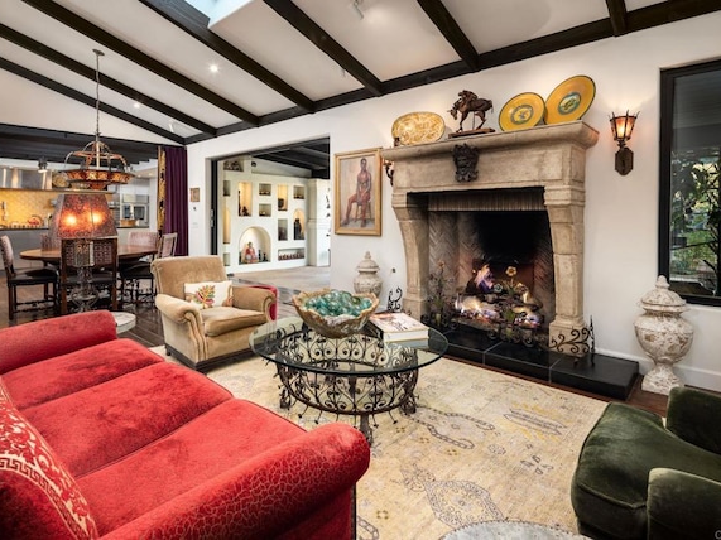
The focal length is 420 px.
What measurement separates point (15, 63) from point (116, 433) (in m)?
7.14

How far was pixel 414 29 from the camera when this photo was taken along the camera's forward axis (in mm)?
4022

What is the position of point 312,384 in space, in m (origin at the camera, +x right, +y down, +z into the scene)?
(-0.30, 0.71, 2.61)

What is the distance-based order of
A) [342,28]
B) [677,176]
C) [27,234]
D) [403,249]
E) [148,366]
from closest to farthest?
[148,366] → [677,176] → [342,28] → [403,249] → [27,234]

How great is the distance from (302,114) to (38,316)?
4264mm

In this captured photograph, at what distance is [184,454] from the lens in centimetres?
142

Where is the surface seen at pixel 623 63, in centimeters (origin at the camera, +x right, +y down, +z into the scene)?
(206, -162, 338)

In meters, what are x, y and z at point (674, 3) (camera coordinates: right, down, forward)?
(2.26, -1.92, 3.10)

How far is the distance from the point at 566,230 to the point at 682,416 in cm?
204

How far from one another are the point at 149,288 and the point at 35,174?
6.06 m

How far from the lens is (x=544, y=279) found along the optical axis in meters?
4.04

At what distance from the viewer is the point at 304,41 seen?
4.53m

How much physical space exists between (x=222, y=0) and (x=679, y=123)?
4314mm

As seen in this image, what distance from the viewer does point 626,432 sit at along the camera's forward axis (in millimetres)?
1620

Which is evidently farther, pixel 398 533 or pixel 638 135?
pixel 638 135

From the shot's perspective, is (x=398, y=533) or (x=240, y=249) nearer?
(x=398, y=533)

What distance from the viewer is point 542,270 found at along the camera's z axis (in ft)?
13.3

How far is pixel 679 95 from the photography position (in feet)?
10.7

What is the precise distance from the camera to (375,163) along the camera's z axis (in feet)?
16.7

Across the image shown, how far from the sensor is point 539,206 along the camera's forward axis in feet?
12.2

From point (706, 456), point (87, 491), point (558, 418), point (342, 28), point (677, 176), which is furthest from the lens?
point (342, 28)

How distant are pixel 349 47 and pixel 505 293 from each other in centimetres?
302

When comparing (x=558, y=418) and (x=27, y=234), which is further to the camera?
(x=27, y=234)
